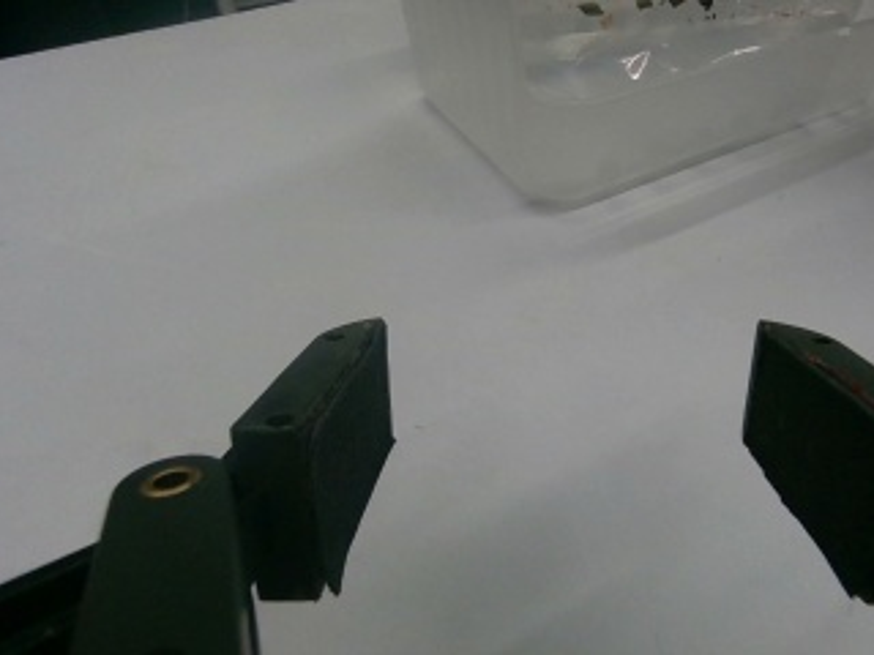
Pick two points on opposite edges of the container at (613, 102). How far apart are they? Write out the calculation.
Physical span ≈ 21.7 cm
Opposite edges: (432, 102), (861, 102)
Span in the image = 861 − 432 = 429 px
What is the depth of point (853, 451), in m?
0.075
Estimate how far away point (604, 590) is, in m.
0.143
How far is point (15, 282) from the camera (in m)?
0.211
